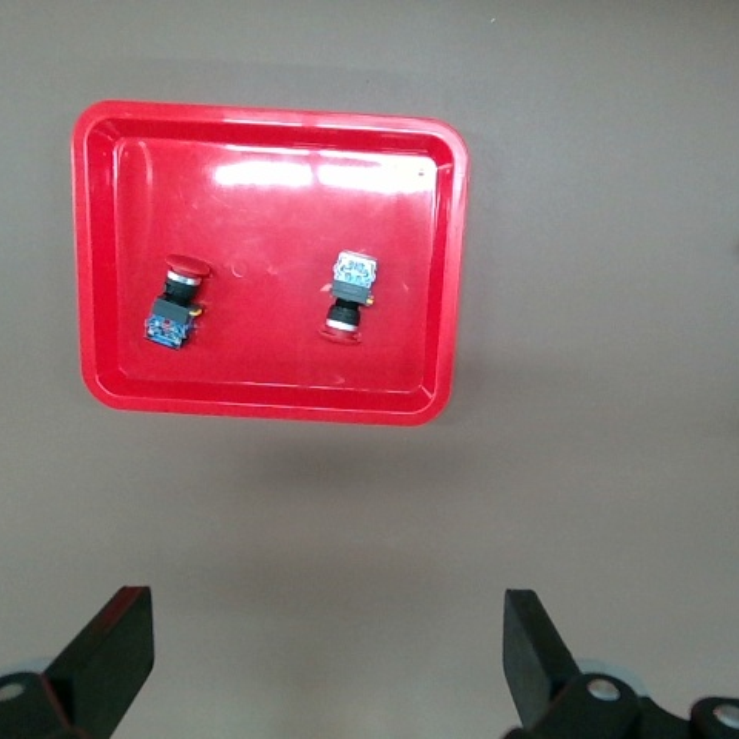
In reality, the red tray is 328 millimetres wide.
